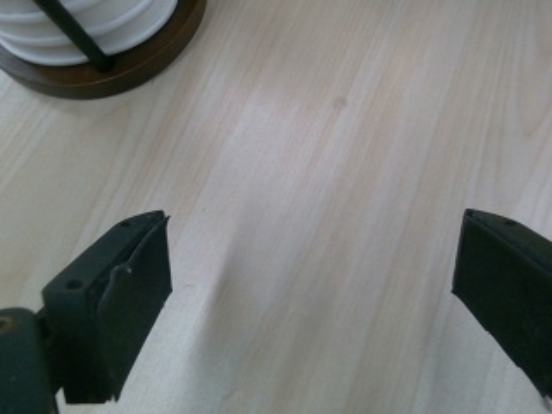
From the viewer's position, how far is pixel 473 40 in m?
0.177

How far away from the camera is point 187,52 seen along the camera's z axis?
0.174 metres

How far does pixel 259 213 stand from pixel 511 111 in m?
0.122

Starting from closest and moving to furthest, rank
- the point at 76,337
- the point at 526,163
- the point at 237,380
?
the point at 76,337
the point at 237,380
the point at 526,163

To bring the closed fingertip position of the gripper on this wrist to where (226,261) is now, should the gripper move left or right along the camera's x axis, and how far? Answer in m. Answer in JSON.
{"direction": "left", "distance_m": 0.029}

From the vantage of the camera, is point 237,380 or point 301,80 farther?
point 301,80

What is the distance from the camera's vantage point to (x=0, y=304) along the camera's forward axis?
0.146m

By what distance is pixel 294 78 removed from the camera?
0.562 ft

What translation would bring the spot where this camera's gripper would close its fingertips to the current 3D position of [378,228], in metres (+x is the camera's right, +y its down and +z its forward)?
(0.032, 0.001, 0.040)

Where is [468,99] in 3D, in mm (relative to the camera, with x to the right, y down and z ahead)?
(87, -49, 168)

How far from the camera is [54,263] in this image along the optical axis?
0.491ft

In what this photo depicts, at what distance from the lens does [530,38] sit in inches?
6.96

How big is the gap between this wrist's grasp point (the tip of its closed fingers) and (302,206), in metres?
0.043

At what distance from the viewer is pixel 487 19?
0.180m

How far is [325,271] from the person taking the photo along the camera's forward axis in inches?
5.88

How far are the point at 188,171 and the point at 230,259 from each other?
0.137 feet

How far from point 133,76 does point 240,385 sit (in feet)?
0.441

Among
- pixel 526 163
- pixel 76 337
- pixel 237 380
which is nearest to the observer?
pixel 76 337

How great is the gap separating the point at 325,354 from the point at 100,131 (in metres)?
0.132

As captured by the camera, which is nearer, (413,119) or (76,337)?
(76,337)

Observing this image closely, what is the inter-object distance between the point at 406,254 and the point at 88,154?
14.0 centimetres

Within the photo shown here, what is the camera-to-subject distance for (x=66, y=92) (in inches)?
6.37

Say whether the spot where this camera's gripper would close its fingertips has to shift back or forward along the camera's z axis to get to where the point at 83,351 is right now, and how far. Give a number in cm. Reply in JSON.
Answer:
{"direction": "back", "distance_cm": 4.8}

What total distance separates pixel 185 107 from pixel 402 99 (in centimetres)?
9.8

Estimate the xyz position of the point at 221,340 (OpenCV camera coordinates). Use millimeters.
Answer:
(-21, 51, 143)

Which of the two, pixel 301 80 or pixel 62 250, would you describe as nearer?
pixel 62 250

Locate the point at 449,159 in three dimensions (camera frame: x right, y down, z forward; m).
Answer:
(0.075, -0.020, 0.161)
